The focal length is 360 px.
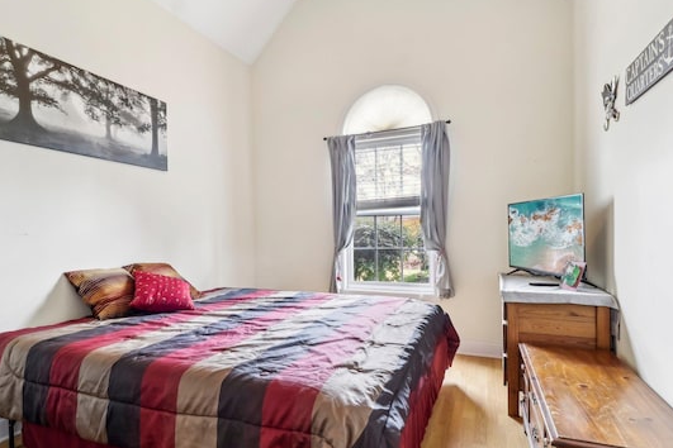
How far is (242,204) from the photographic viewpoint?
405 cm

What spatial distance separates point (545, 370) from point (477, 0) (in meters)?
3.15

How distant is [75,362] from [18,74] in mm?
1754

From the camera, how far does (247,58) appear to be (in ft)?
13.6

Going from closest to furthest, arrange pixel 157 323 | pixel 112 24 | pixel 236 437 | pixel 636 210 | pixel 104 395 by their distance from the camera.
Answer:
1. pixel 236 437
2. pixel 104 395
3. pixel 636 210
4. pixel 157 323
5. pixel 112 24

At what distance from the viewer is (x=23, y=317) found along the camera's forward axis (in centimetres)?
207

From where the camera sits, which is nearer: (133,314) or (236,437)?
(236,437)

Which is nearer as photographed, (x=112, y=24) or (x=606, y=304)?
(x=606, y=304)

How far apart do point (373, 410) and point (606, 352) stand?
1.54m

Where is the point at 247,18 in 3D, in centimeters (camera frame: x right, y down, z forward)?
(-93, -213, 375)

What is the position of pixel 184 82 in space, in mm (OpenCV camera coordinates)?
(-1416, -1307, 3317)

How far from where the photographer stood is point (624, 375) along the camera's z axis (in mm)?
1625

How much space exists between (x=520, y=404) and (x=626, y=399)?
82cm

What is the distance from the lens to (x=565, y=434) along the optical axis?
1.15m

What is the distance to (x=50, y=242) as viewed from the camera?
2.21 metres

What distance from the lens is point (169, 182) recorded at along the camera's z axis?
312 centimetres

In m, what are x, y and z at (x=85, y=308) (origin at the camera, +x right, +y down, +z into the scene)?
(-1.74, 0.59, 2.42)

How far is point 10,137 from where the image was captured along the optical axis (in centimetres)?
203

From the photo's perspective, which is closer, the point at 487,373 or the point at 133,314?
the point at 133,314

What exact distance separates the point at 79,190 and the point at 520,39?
3692mm

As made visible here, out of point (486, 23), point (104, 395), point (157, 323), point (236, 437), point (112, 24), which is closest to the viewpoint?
point (236, 437)

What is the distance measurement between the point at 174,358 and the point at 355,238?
106 inches

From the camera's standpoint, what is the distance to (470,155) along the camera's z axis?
3341mm
